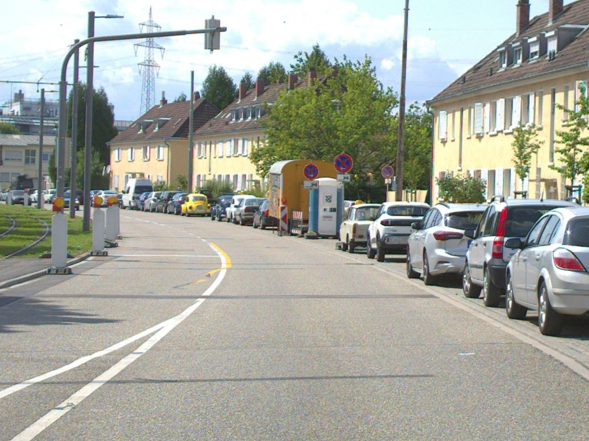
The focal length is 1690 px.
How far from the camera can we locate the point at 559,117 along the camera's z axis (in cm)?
6392

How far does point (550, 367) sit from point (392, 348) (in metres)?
2.16

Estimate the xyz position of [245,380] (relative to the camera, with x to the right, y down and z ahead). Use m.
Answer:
(-0.40, 1.28, 13.61)

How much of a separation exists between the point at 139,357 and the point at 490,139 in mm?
61230

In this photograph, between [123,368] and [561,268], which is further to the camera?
[561,268]

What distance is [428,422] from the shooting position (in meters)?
11.1

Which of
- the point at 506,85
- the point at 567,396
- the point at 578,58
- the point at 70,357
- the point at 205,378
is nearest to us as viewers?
the point at 567,396

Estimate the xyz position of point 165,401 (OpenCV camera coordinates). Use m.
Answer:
(-0.92, 1.28, 12.01)

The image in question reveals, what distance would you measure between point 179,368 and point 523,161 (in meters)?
56.0

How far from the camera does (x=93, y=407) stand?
1178 cm

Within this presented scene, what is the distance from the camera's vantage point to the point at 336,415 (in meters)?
11.4

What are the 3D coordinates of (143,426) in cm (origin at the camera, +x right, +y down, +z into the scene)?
(-97, 131, 1088)

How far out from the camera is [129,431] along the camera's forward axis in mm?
10568

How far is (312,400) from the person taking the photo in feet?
40.1

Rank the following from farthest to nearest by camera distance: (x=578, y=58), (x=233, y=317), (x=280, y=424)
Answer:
(x=578, y=58) → (x=233, y=317) → (x=280, y=424)

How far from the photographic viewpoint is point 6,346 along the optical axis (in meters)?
16.8

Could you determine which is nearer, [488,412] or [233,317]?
[488,412]

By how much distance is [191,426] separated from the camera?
1091 cm

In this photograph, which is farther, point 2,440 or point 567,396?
point 567,396

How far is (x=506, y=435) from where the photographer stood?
1054cm

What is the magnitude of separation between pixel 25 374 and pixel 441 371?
349 centimetres

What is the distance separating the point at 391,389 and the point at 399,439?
2579mm

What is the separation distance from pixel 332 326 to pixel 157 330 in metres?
2.09
